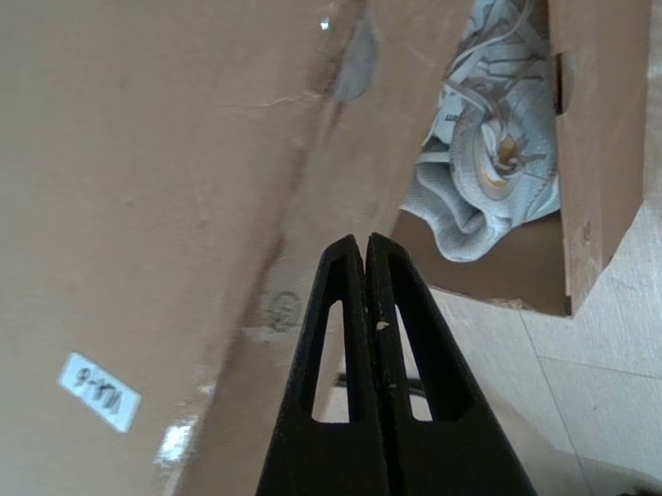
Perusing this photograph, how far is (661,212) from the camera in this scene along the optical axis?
38.2 centimetres

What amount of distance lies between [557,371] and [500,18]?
1.247ft

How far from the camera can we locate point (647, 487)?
0.590 metres

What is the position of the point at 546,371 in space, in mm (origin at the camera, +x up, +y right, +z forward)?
(-129, 224, 573)

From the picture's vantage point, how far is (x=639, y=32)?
1.002ft

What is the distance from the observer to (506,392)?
2.113 ft

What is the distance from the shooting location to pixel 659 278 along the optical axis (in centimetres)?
41.5

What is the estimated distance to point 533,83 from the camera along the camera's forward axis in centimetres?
31.1

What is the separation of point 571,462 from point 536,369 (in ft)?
0.532

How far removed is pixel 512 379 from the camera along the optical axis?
62.1 cm

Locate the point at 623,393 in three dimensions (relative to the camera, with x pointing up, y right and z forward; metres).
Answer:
(-0.138, 0.277, 0.521)

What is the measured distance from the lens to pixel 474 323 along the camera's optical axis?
0.601 metres

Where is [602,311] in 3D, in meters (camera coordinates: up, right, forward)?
(-0.054, 0.232, 0.473)

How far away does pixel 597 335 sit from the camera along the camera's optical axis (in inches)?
19.44
